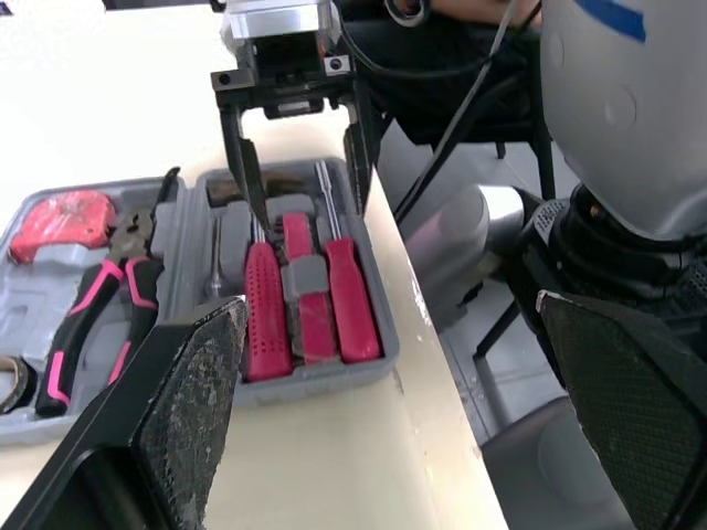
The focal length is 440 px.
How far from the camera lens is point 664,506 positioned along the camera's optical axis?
6.5 cm

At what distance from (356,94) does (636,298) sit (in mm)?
226

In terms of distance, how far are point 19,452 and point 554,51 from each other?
33.0 centimetres

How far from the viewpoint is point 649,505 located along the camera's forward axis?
69mm

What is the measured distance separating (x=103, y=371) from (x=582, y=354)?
0.224m

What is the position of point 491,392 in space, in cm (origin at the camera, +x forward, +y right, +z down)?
(93.1, 28.5, 26.7)

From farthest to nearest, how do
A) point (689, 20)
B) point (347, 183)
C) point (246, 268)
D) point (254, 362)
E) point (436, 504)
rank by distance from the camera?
1. point (347, 183)
2. point (246, 268)
3. point (254, 362)
4. point (436, 504)
5. point (689, 20)

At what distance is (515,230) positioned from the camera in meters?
0.409

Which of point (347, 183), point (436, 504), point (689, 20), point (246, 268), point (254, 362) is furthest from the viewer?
point (347, 183)

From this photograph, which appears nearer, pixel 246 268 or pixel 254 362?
pixel 254 362

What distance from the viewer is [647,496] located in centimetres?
6.9

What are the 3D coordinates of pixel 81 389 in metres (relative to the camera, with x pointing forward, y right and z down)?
(0.216, -0.140, 0.061)

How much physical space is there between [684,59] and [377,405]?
194mm

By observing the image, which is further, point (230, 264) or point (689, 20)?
point (230, 264)

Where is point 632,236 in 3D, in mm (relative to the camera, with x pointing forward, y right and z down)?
(271, 172, -20)

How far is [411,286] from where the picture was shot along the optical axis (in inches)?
10.94

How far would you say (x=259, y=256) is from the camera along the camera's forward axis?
0.272 metres

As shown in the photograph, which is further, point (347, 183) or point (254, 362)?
point (347, 183)

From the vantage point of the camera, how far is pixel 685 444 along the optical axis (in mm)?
60

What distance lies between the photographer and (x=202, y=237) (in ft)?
0.937

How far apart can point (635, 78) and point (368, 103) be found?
12.2 cm

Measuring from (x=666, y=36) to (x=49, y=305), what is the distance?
32.7 cm

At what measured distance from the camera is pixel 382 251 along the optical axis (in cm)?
29.6
